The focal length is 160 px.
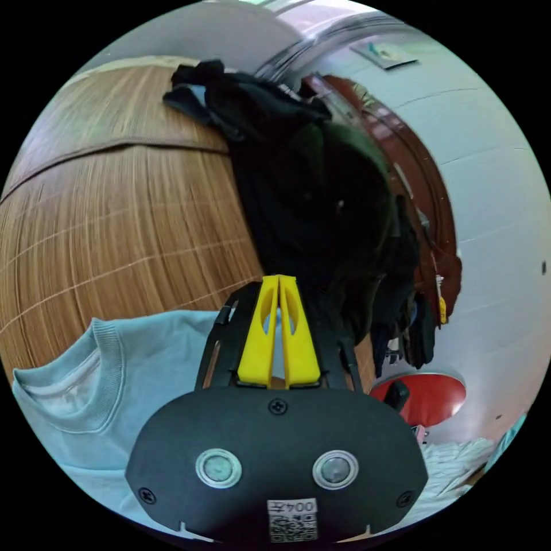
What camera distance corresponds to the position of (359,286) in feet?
1.579

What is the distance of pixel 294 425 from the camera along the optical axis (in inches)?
1.62

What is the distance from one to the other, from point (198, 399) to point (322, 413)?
45 mm

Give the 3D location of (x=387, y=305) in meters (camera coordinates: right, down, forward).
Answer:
(0.537, 0.113, 0.683)

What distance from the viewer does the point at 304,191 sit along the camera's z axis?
0.406m

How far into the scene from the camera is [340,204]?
45.5cm

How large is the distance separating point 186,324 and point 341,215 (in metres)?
0.496

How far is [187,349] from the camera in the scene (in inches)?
9.13

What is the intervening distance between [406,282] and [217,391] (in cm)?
90.7

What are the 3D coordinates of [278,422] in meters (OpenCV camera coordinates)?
(0.000, 0.047, 0.042)

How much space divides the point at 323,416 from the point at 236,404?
3.1cm

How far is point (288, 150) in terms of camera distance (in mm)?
398

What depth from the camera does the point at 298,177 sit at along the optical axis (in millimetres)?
404

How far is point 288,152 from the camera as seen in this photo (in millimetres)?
400

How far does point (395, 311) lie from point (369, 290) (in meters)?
0.384

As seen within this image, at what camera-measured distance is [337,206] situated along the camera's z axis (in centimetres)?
45.4

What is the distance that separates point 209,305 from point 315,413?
0.290 meters

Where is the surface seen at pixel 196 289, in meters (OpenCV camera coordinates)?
(-0.153, 0.014, 0.280)
